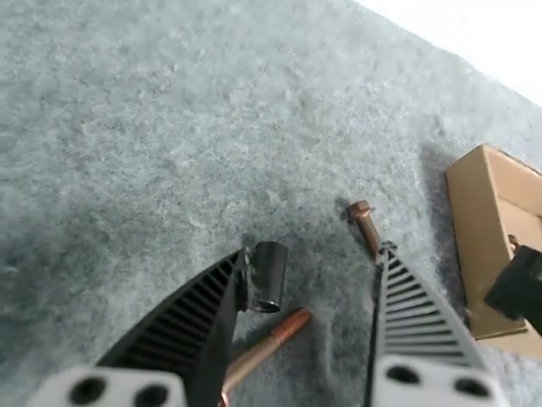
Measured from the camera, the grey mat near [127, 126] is 8in away.
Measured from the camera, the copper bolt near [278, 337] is 7in away.
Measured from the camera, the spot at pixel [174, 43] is 10in away.
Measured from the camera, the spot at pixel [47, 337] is 6in away.
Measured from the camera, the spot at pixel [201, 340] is 4in away.
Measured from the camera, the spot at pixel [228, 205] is 8in away.
